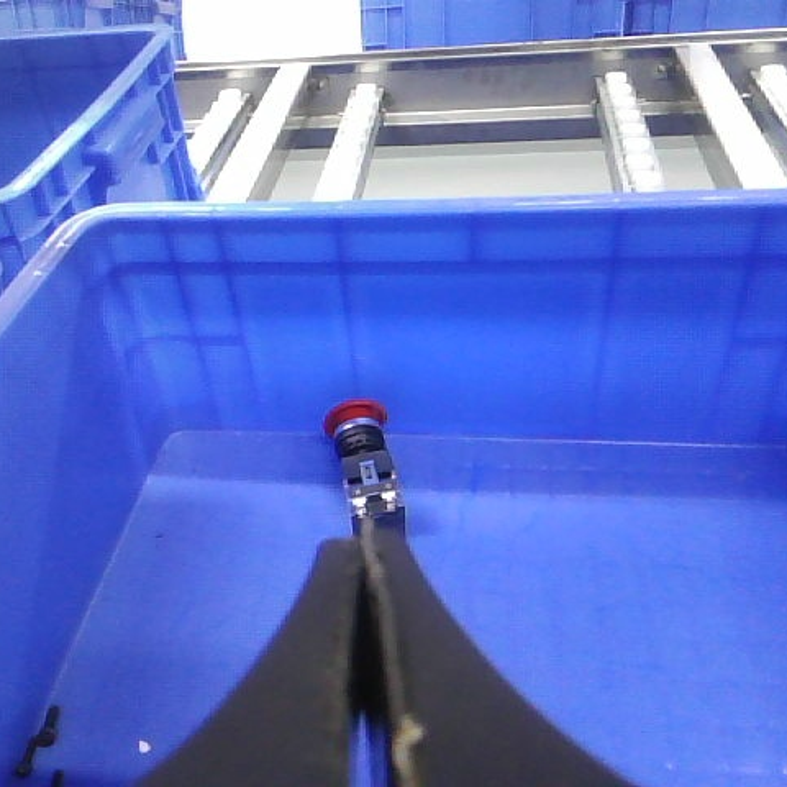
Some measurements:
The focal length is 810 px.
Measured left/right from the fingertips, the blue bin at (x=627, y=384) sits 152 mm right.
Along the camera's viewing axis, the blue bin at (x=627, y=384) is 456 mm out.
